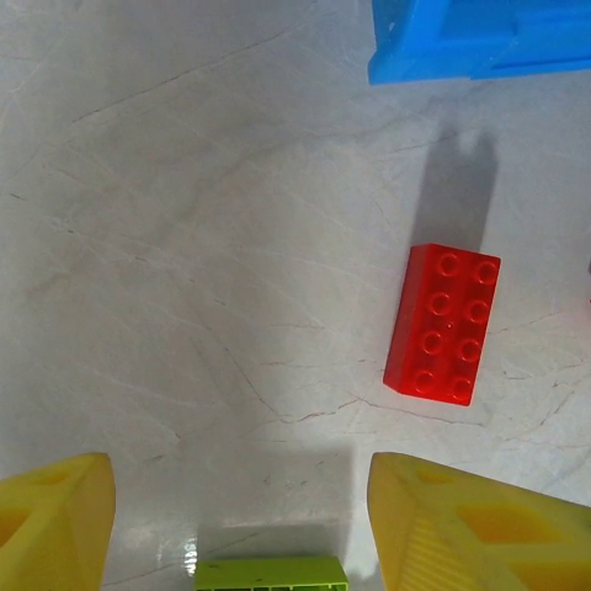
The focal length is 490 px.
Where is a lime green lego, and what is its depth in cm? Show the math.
Location: (270, 573)
Edges: (195, 573), (344, 573)
Apparent size = 344 − 195 = 149 px
True size ≈ 6.3 cm
Distance from the camera = focal length × true size ÷ apparent size = 490 × 6.3 ÷ 149 = 20.7 cm
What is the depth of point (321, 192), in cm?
21.2
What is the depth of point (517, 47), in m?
0.172
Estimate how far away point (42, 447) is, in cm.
21.1
